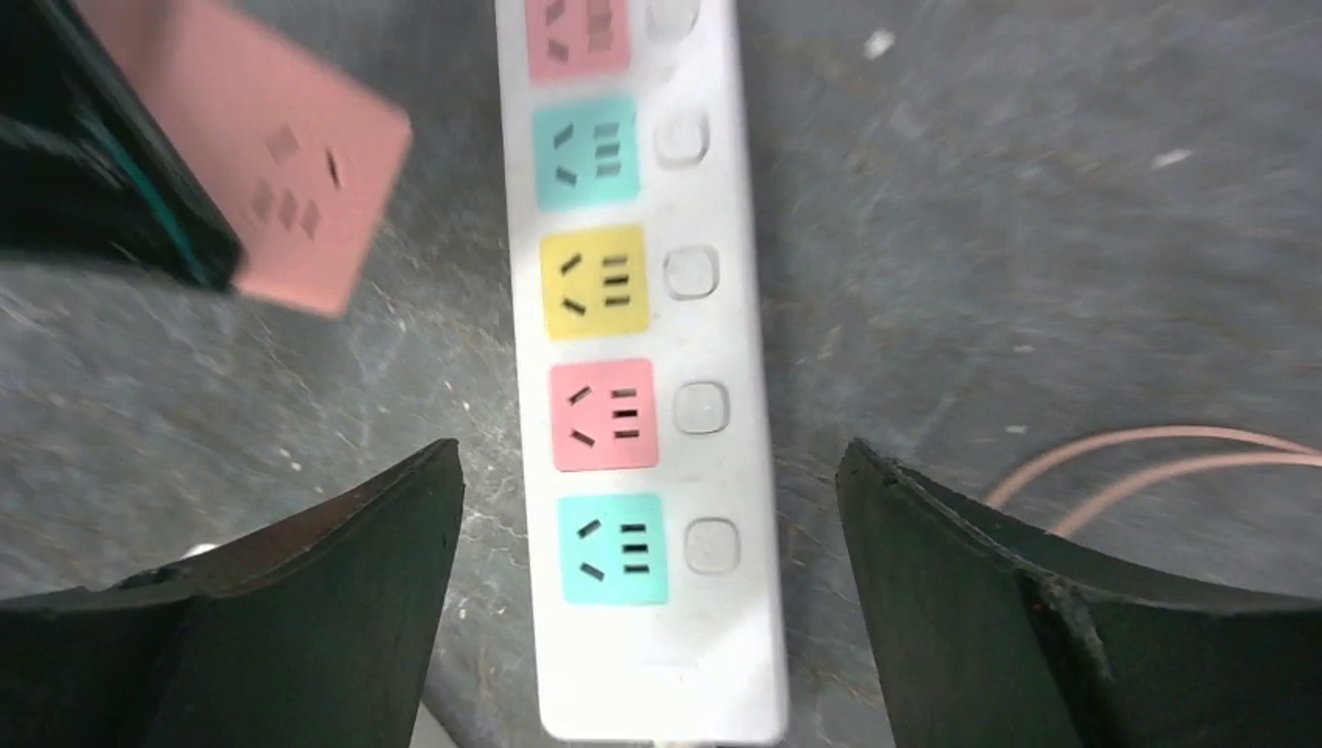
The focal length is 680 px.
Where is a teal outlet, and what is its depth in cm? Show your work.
Position in the image: (613, 525)
Edge pixels: (610, 496), (615, 603)
Size in pixels = √((615 - 610)² + (603 - 496)²) = 107 px
Physical size ≈ 3.3 cm
Depth = focal length × physical size / size in pixels = 680 × 3.3 / 107 = 21.0 cm
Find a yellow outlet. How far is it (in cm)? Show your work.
Position in the image: (594, 261)
Edge pixels: (590, 230), (598, 335)
Size in pixels = √((598 - 590)² + (335 - 230)²) = 105 px
Physical size ≈ 3.4 cm
Depth = focal length × physical size / size in pixels = 680 × 3.4 / 105 = 22.0 cm
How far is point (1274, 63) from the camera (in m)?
0.20
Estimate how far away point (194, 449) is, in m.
0.28
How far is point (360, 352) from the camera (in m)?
0.26
